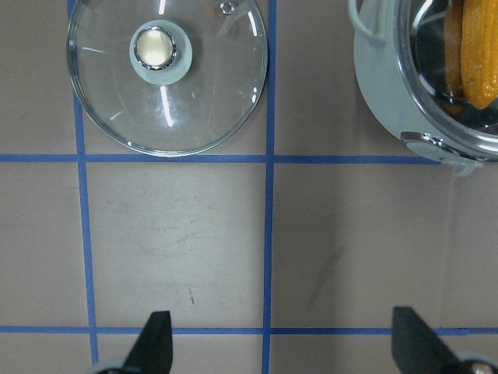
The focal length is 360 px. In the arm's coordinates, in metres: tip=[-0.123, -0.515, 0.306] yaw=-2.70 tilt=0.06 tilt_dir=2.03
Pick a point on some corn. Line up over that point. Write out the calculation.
Corn: pixel (479, 22)
Going straight down, the gripper lands at: (260, 194)
Gap right in the image ≈ 0.220 m
Gap up in the image ≈ 0.186 m
Image right, in the arm's axes = (cos(yaw), sin(yaw)) = (cos(-2.70), sin(-2.70)) = (-0.904, -0.427)
Image up, in the arm's axes = (-sin(yaw), cos(yaw)) = (0.427, -0.904)
Move = gap right * image right + gap up * image up = 0.220 * (-0.904, -0.427) + 0.186 * (0.427, -0.904) = (-0.119, -0.262) m
Goal = tip + move = (-0.123, -0.515) + (-0.119, -0.262) = (-0.242, -0.777) m
Length of the move = sqrt((-0.119)^2 + (-0.262)^2) = 0.288 m
Lined up to begin with (within 0.02 m)? 0.288 >= 0.02, so no
